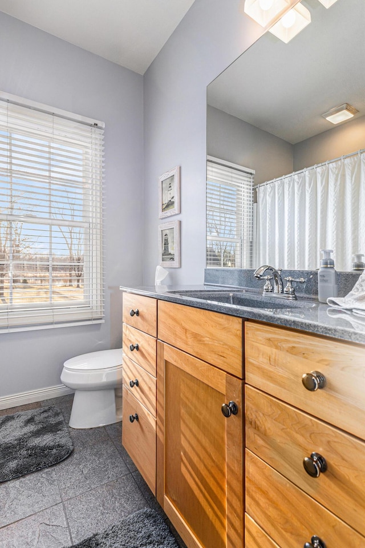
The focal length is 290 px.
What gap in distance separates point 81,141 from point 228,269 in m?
1.73

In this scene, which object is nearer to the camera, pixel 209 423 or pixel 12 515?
pixel 209 423

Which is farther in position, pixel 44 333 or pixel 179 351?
pixel 44 333

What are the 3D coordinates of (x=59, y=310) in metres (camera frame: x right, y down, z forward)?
(-1.00, 0.29, 2.36)

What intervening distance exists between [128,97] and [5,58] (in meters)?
0.97

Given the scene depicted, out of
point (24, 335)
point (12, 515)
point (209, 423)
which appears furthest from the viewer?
point (24, 335)

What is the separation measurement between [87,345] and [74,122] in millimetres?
1873

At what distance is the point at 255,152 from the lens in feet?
5.02

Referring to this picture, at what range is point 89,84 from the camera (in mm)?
2484

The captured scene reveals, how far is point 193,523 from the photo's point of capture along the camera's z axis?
0.97 metres

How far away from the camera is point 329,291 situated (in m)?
1.04

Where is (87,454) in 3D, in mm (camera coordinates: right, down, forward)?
(-539, 1022, 1645)

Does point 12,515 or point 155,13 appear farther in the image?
point 155,13

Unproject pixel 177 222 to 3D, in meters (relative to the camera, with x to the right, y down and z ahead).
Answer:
(-0.04, -0.39, 2.20)

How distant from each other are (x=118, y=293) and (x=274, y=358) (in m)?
2.15

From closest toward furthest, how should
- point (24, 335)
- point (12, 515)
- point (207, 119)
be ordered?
1. point (12, 515)
2. point (207, 119)
3. point (24, 335)

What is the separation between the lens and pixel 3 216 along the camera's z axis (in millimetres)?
2143

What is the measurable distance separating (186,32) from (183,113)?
1.86ft

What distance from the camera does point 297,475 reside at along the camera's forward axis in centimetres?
61

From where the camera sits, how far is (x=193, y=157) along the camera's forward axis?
205cm

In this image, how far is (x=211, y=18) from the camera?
1848 millimetres

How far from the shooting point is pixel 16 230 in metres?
2.19

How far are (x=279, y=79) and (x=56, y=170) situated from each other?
5.82ft
